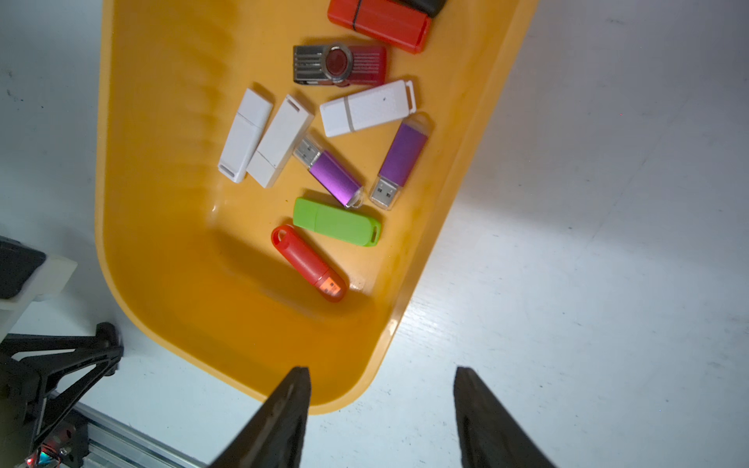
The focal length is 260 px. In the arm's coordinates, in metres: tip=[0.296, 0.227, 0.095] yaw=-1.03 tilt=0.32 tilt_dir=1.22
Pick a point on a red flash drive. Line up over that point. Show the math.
Red flash drive: at (297, 252)
Where the gripper would land: (386, 338)
Offset right in the image ≈ -0.070 m
Offset up in the image ≈ 0.020 m
Image right, in the arm's axes = (cos(yaw), sin(yaw)) = (cos(-1.03), sin(-1.03)) = (0.515, -0.857)
Image up, in the arm's axes = (-sin(yaw), cos(yaw)) = (0.857, 0.515)
Move = offset right × image right + offset up × image up = -0.070 × (0.515, -0.857) + 0.020 × (0.857, 0.515) = (-0.019, 0.070) m
New position = tip + move = (0.296, 0.227) + (-0.019, 0.070) = (0.277, 0.297) m
Distance to move = √((-0.019)² + 0.070²) = 0.073 m
Lined up already (within 0.02 m)? 0.073 ≥ 0.02, so no
